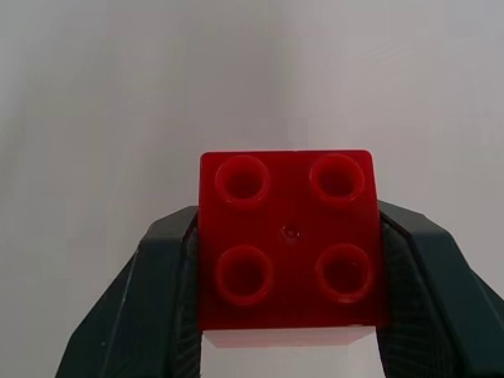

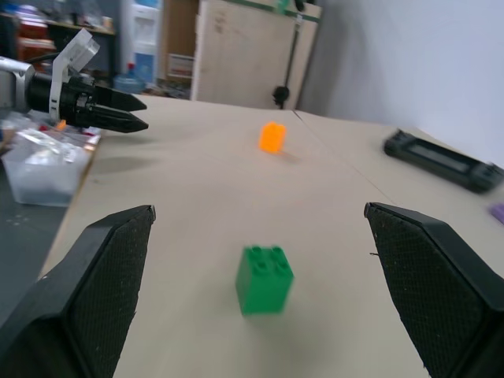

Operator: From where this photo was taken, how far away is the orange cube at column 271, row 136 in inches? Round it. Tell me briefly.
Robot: 20 inches.
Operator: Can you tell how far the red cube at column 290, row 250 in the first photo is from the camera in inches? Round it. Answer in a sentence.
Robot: The red cube at column 290, row 250 in the first photo sits about 3 inches away.
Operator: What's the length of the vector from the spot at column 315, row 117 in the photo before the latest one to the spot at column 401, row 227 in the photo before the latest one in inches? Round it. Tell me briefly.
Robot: Somewhere around 5 inches.
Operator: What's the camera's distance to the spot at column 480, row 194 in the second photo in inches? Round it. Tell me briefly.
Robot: About 21 inches.
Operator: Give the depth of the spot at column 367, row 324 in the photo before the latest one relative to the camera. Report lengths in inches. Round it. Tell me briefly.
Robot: 3 inches or so.
